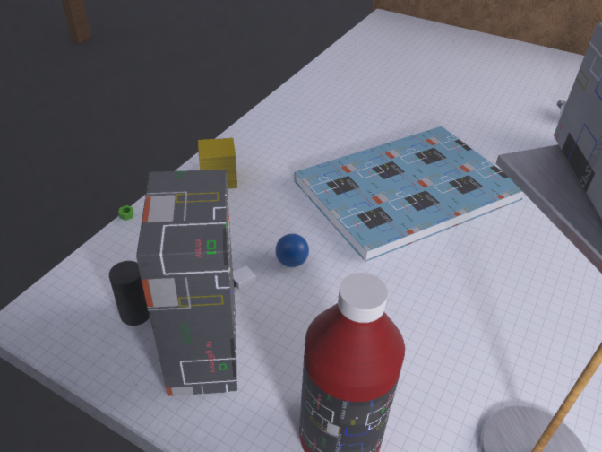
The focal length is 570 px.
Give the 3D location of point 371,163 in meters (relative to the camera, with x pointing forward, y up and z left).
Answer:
(0.734, 0.080, -0.090)

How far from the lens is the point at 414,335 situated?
1.815 feet

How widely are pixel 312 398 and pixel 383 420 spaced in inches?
2.25

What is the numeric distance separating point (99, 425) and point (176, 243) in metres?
1.021

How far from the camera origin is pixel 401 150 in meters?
0.759

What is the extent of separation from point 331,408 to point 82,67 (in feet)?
8.026

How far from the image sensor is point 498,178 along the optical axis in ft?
2.362

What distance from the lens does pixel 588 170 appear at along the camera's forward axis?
307mm

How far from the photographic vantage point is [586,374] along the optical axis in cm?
38.4

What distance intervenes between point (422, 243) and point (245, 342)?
0.238 m

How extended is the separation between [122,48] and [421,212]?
7.647 feet

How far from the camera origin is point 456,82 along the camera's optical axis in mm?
939

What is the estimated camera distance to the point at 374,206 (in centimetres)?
67.0

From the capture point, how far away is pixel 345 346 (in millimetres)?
363

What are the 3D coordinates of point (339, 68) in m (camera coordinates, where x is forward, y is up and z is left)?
(0.963, 0.265, -0.064)

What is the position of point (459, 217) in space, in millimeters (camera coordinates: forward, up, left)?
(669, 10, -184)

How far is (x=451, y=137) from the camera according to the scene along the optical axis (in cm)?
78.5

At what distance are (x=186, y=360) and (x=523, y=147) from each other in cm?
57.1
